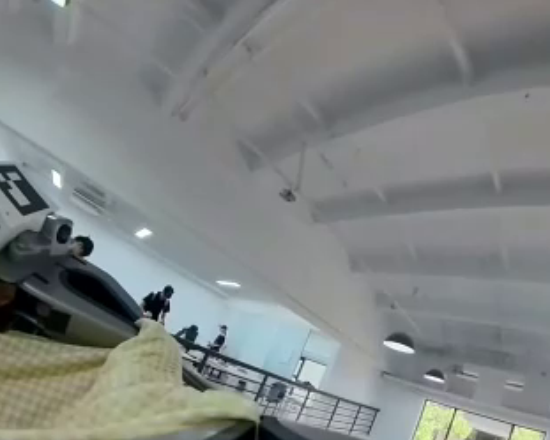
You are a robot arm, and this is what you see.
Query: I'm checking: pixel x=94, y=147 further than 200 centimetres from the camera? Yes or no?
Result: Yes
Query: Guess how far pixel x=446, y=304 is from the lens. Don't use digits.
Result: Four hundred seventy-two centimetres
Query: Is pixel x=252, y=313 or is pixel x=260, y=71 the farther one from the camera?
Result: Pixel x=252, y=313
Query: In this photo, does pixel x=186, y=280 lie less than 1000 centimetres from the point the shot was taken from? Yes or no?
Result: Yes
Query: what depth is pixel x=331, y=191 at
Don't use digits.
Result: Four hundred thirty-one centimetres
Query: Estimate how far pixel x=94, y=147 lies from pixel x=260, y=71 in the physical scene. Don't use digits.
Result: Two hundred twelve centimetres
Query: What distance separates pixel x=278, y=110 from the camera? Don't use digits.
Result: Three hundred twenty centimetres
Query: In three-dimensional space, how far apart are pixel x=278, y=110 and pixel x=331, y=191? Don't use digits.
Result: One hundred sixty-three centimetres
